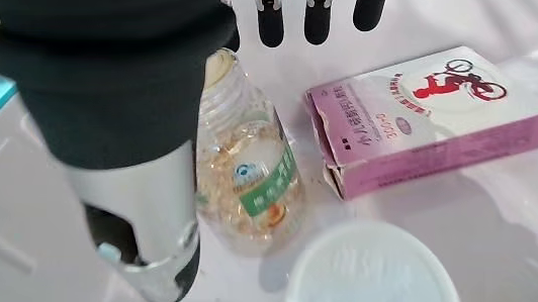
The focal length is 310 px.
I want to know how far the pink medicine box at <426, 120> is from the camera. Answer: approximately 6.5 inches
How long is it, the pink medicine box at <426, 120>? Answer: approximately 4.4 inches
